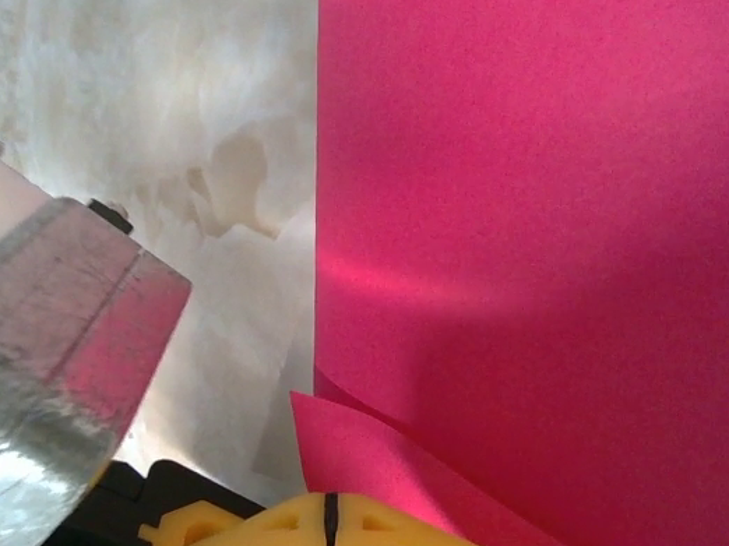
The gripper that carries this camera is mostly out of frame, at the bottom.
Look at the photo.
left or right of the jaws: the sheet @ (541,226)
right

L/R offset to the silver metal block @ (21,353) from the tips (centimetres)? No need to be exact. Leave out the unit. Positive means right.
-3

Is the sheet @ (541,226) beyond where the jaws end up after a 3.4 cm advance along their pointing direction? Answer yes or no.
No.

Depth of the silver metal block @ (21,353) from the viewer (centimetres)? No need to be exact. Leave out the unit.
5

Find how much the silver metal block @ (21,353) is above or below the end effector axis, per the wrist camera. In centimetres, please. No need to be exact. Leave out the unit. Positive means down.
-5

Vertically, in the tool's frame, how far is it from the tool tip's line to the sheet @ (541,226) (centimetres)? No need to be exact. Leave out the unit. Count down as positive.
-5

